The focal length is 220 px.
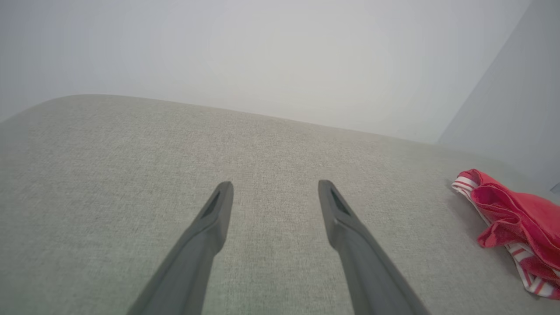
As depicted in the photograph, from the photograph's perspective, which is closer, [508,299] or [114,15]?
[508,299]

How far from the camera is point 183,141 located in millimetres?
295

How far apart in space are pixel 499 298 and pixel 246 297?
0.808 ft

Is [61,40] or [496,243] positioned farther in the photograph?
[61,40]

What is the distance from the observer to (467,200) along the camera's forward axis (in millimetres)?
305

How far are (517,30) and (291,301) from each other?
888mm

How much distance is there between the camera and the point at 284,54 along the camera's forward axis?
545 millimetres

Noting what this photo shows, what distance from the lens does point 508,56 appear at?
59.9 centimetres

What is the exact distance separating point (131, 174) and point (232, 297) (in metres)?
0.168

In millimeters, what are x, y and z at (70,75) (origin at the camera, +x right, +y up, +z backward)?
(-533, 189, -521)

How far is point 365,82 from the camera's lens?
0.608 metres

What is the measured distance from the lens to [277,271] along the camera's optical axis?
6.82 inches

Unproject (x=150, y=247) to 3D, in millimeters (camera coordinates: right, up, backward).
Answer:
(-104, -79, -169)

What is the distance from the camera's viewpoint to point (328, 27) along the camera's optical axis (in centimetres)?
52.0

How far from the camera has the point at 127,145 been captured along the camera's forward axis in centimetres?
26.8

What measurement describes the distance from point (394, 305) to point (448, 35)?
737 mm

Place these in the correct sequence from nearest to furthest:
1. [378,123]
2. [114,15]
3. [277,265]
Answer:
[277,265] < [114,15] < [378,123]
